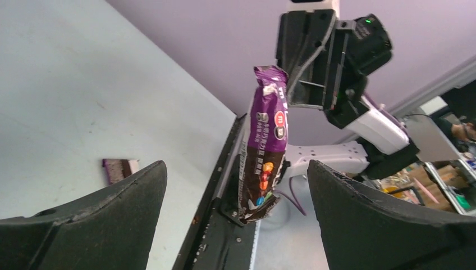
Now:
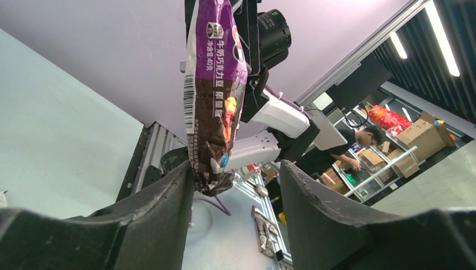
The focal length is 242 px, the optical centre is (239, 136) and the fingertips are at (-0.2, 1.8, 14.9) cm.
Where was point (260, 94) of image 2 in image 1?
[358, 102]
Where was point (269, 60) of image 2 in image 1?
[367, 67]
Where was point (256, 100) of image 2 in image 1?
[354, 108]
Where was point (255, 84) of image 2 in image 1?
[351, 93]
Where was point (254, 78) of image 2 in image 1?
[350, 87]
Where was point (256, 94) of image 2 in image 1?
[353, 103]
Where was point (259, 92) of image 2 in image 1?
[356, 100]
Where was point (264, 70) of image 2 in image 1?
[361, 76]
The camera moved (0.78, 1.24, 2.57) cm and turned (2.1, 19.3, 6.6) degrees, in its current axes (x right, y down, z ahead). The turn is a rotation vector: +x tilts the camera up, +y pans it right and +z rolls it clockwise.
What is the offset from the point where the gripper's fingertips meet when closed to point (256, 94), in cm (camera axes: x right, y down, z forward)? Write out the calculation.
In image 1: (353, 103)
Lens distortion: small, but there's too little parallax to triangulate reliably
Depth by eye ≈ 37.8 cm
Right of the camera ≈ 2.7 cm
Down from the camera ≈ -6.4 cm
Offset = (right, down, depth) - fingertips = (2.7, -6.4, 37.8) - (-0.2, 1.8, 14.9) = (2.9, -8.2, 22.9) cm
If I closed now, would that point be between the fingertips? no
